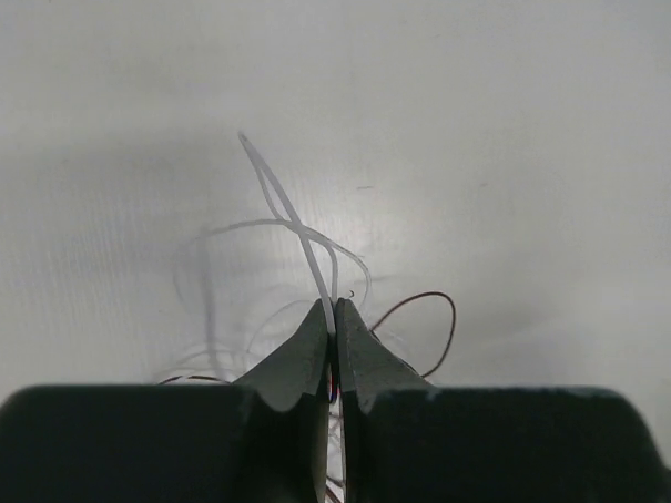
(1) When you look at this photo, can you tell me which of the two, point (138, 101) or point (509, 188), is positioned farther away from the camera that took it? Reply in plain English.
Solution: Point (509, 188), I'd say.
(2) How far does point (27, 291) lie from the point of view of this shot in mm? Reply in plain English.
Solution: I'd estimate 236 millimetres.
(3) How far is point (27, 291) away from point (329, 214) in mm? Reply in plain English.
Solution: About 175 millimetres apart.
